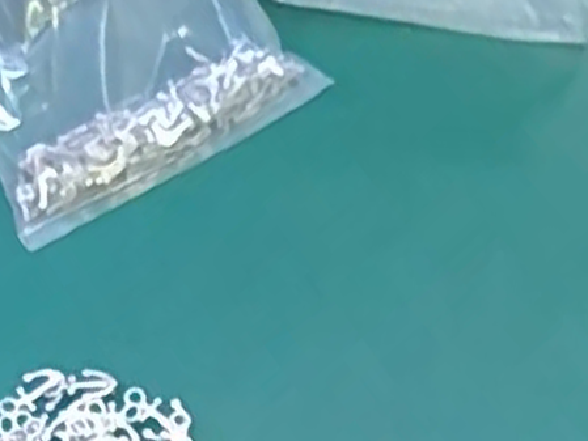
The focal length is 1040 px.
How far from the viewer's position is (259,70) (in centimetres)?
44.4

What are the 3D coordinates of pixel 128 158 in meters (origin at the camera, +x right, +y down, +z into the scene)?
(-0.065, -0.024, 0.409)

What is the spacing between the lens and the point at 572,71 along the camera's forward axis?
462 mm

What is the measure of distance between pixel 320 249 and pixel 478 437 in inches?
3.58

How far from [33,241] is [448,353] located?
0.521 feet

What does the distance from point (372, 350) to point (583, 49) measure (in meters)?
0.179

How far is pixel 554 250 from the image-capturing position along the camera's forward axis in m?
0.404

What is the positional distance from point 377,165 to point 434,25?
0.267ft

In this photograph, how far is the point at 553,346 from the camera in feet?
1.244

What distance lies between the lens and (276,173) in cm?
42.5

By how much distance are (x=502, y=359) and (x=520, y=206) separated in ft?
0.226

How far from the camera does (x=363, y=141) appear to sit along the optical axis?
1.433 ft

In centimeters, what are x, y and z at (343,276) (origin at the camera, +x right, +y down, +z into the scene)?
(1.8, 2.1, 39.8)

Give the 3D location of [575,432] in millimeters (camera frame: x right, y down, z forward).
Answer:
(89, 68, 357)

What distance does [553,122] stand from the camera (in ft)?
1.459

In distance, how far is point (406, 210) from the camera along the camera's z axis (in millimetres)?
417

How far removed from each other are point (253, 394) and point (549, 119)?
0.176 meters

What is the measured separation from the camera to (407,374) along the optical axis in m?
0.371
